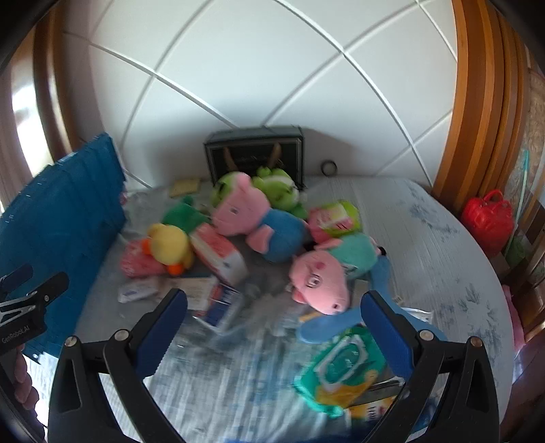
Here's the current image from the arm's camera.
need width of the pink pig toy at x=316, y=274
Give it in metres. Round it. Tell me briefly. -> 0.09 meters wide.
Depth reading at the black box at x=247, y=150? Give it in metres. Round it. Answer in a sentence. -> The depth is 0.54 meters.
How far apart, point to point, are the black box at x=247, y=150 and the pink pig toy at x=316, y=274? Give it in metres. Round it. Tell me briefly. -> Close to 0.38 meters.
